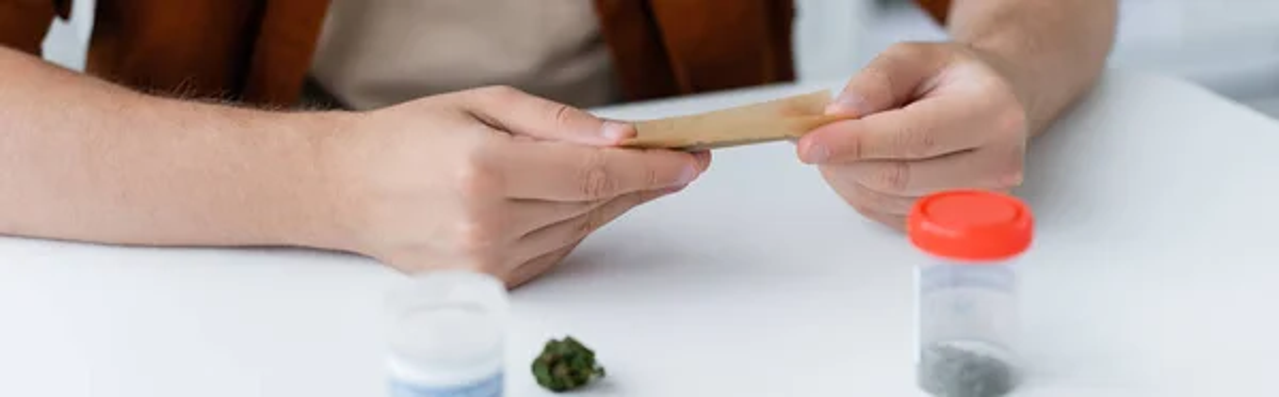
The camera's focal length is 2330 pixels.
Query: Can you tell how far the red lid @ 970,225 is from the camera in millimeters? No need to be exact.
Result: 885
Query: How far from the camera would you say the spot at 1143,299 is in millimeters? No need to be exact.
Result: 1028
Query: Range to the spot at 533,321 in millimeters? No need to be exact.
Result: 1020
Query: Roughly how far is the red lid @ 970,225 from the spot at 533,321 in the actual scene in millimeters? No need to be exact.
Result: 223
Query: What is the depth value of the spot at 1041,150 in millimeters? No need to be exact.
Result: 1208
Query: Does the gap between the lens and the spot at 497,208 exceed 500 millimetres? Answer yes or no.
Result: yes
Query: Estimate the distance that separates the spot at 1041,150 and the spot at 1143,299. Measure in millimeters. No need to be exact.
Result: 194
